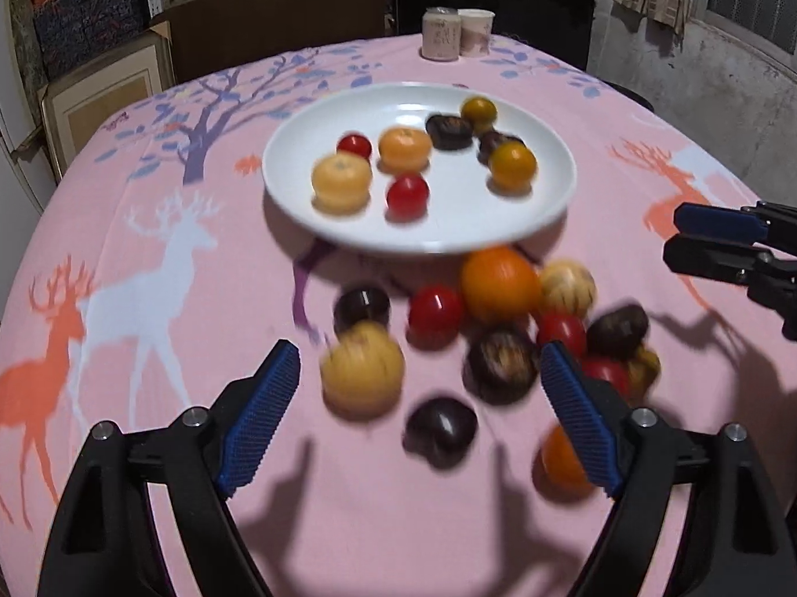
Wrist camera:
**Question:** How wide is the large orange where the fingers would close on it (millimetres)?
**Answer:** 43 mm.

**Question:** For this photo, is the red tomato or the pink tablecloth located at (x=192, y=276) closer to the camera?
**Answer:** The red tomato.

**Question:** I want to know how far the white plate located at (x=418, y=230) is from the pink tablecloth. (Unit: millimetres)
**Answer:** 167 mm.

